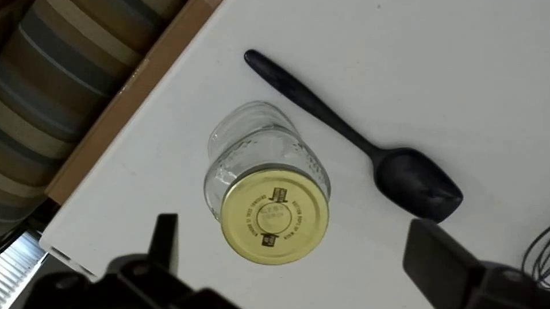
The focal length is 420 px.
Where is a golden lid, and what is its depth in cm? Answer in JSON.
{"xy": [275, 203], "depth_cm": 24.6}
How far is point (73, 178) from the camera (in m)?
0.467
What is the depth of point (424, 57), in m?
0.386
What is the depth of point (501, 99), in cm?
39.7
